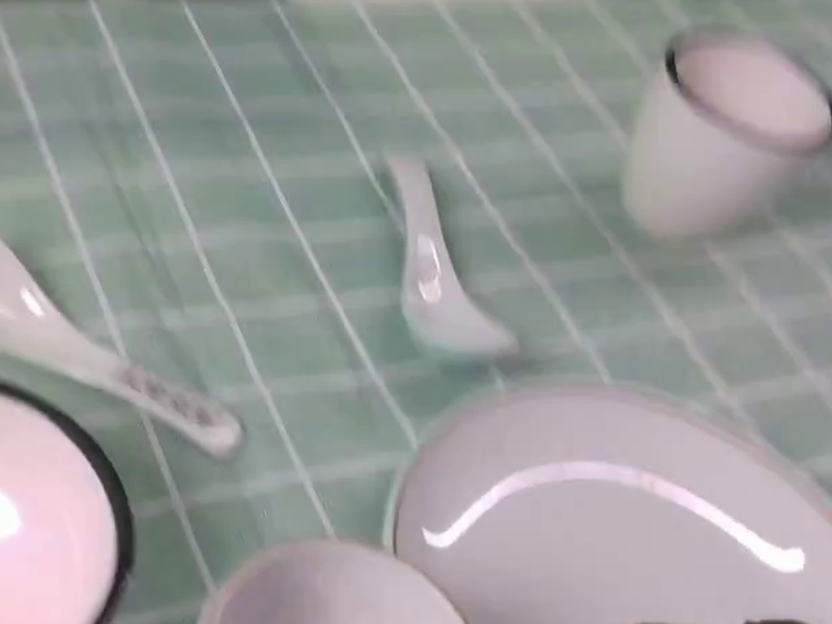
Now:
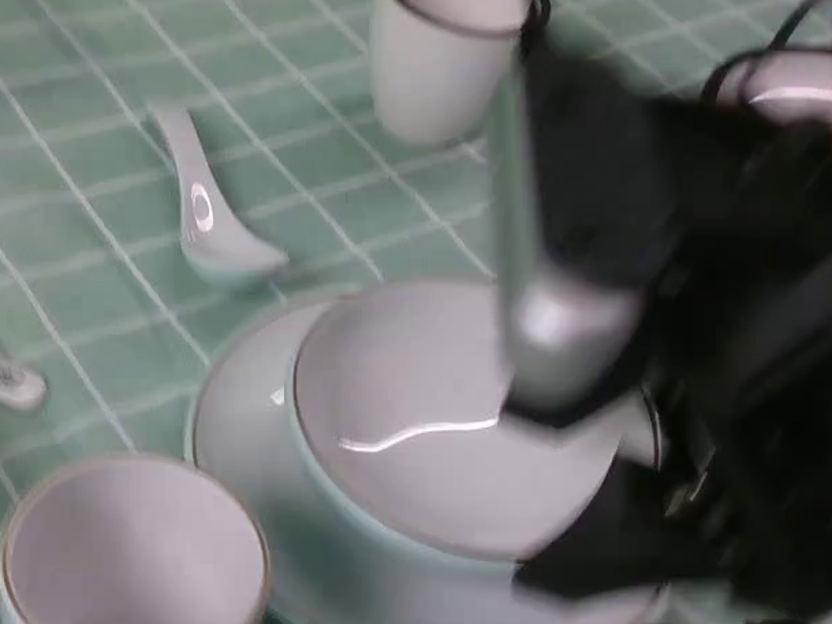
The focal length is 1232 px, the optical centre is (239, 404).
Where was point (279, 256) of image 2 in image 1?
[507, 339]
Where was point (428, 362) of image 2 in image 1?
[654, 485]
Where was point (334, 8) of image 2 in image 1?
[588, 85]
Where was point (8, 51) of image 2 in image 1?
[250, 75]
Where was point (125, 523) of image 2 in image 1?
[324, 615]
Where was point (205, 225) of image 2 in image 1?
[431, 292]
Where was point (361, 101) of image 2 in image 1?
[604, 183]
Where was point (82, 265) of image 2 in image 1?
[295, 311]
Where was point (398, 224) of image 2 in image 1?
[633, 326]
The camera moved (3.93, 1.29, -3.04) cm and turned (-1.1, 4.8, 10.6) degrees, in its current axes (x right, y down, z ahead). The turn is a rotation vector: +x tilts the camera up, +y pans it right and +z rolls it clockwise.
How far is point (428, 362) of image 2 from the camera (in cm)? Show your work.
In image 1: (654, 485)
Lens distortion: small
Corrected for the turn = (654, 485) rotated by (1.1, -4.8, -10.6) degrees = (548, 393)
Disparity in x = 548 − 428 = 120 px
Pixels from centre = 548 − 239 = 309 px
Depth = (focal length × move right − pixels from centre × move ahead) / disparity = (1232 × 3.93 − 309 × (-3.04)) / 120 = (4841.76 − (-939.36)) / 120 = 5781.12 / 120 = 48.2 cm
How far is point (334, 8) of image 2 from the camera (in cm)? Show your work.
In image 1: (588, 85)
Lens distortion: small
Corrected for the turn = (588, 85) rotated by (1.1, -4.8, -10.6) degrees = (416, 17)
Disparity in x = 416 − 334 = 82 px
Pixels from centre = 416 − 239 = 177 px
Depth = (focal length × move right − pixels from centre × move ahead) / disparity = (1232 × 3.93 − 177 × (-3.04)) / 82 = (4841.76 − (-538.08)) / 82 = 5379.84 / 82 = 65.6 cm
